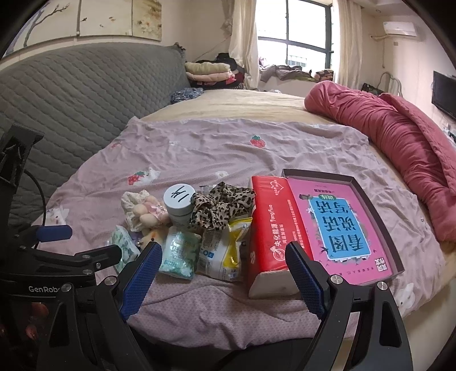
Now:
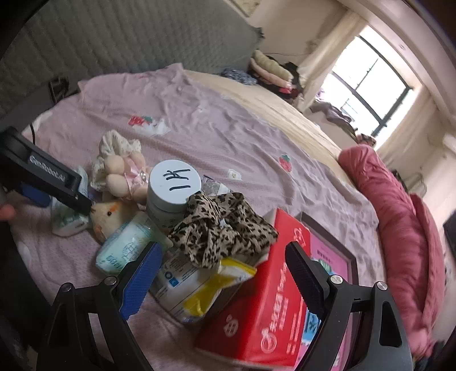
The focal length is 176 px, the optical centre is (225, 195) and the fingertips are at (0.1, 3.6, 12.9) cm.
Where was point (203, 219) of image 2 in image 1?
[203, 205]
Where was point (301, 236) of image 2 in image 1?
[277, 184]
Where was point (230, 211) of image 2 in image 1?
[220, 195]
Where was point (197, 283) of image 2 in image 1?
[225, 247]
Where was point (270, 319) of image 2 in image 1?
[274, 240]
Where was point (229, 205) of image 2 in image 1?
[219, 193]
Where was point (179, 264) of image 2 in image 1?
[208, 242]
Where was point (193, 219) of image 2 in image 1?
[197, 207]
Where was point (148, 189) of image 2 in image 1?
[168, 212]
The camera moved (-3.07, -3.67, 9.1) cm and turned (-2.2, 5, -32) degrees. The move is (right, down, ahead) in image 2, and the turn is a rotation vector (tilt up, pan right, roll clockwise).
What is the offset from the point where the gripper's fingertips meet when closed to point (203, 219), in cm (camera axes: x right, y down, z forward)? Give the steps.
Match in image 1: (203, 205)
Lens distortion: small
Without the rotation = (203, 205) rotated by (2.2, -5, 32) degrees = (188, 181)
Shift in y = 181 − 219 = -38 px
Pixels from centre = 181 − 195 = -14 px
Depth = (focal length × move down − pixels from centre × move ahead) / shift = (176 × (-3.67) − (-14) × 9.1) / (-38) = (-645.92 − (-127.4)) / (-38) = -518.52 / (-38) = 13.6 cm
Right of the camera = (x − centre x) × depth / focal length = (203 − 225) × 13.6 / 176 = -1.7 cm
Down from the camera = (y − centre y) × depth / focal length = (219 − 195) × 13.6 / 176 = 1.9 cm
From the fingertips = (right, down, depth) − fingertips = (-1.7, 1.9, 13.6) − (0.1, 3.6, 12.9) = (-1.8, -1.7, 0.7) cm
Is that point where the fingertips would close? maybe
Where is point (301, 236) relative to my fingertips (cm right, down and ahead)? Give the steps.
Match in image 1: (277, 184)
Lens distortion: too large to triangulate
Estimated depth ≈ 19.7 cm
Right of the camera ≈ 9.3 cm
Down from the camera ≈ 5.0 cm
From the fingertips = (right, down, depth) − fingertips = (9.3, 5.0, 19.7) − (0.1, 3.6, 12.9) = (9.2, 1.4, 6.8) cm
Is that point where the fingertips would close? no
